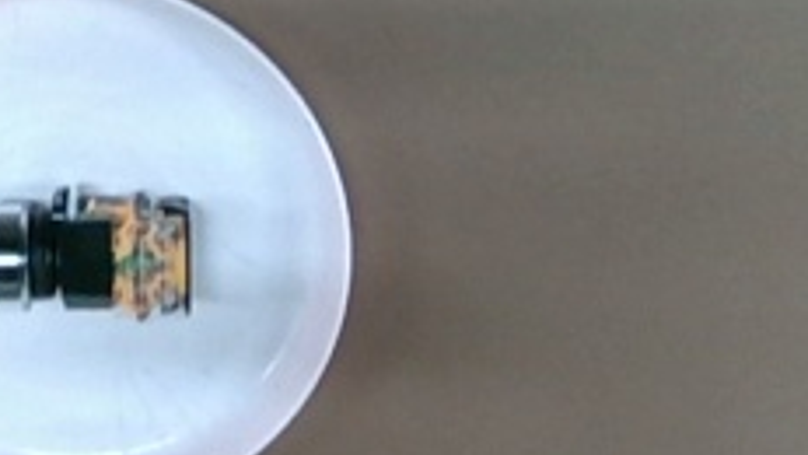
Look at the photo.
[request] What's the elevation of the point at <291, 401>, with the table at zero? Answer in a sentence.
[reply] It's 1.7 centimeters up.
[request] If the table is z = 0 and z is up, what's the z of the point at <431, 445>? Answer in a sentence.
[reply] It's 0.0 centimeters up.
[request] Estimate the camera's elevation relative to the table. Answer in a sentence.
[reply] The camera is at 43.8 centimeters.
